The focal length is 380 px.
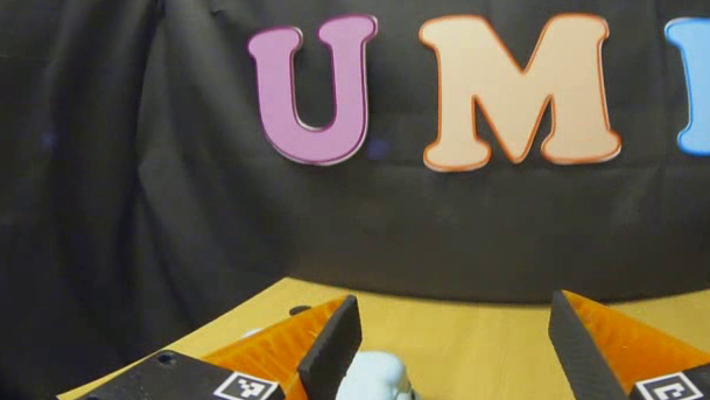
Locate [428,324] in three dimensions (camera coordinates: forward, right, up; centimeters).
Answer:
(62.9, 11.6, -25.7)

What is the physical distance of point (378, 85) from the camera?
609mm

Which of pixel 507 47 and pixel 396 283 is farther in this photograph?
pixel 396 283

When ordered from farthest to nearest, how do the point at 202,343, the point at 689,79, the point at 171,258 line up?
the point at 171,258 → the point at 202,343 → the point at 689,79

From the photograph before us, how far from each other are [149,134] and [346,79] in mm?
581

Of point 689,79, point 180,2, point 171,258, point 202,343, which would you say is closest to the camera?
point 689,79

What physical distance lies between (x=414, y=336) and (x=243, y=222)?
1.640 ft

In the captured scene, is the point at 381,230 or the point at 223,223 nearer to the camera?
the point at 381,230

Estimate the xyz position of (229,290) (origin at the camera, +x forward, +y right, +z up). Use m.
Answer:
(0.945, -0.348, -0.281)

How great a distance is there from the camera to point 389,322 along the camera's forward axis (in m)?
0.654

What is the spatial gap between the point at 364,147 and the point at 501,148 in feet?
0.795

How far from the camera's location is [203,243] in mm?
917

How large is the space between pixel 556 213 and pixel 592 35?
13.81 inches

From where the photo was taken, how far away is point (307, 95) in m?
0.668

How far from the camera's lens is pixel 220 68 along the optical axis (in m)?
0.750

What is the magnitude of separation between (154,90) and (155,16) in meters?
0.211

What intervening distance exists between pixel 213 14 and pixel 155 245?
0.666 metres

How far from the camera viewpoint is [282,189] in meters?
0.779

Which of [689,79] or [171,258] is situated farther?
[171,258]

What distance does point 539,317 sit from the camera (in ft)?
1.908

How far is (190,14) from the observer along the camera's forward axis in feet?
2.376

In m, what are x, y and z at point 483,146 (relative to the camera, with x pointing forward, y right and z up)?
(0.571, 0.207, 0.097)

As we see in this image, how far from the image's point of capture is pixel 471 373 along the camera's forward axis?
477mm
